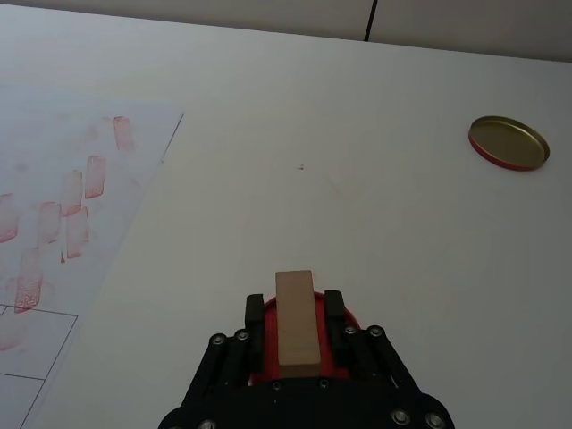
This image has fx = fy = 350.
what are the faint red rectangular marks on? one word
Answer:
Paper
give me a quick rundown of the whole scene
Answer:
A black gripper is holding a light wooden block over a round red object on a white table. A white sheet with several faint red rectangular prints and some black lines is on the left. A round lid with a gold inside and red rim lies on the right.
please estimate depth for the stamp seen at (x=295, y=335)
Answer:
6 inches
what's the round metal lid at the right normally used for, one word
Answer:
Sealing
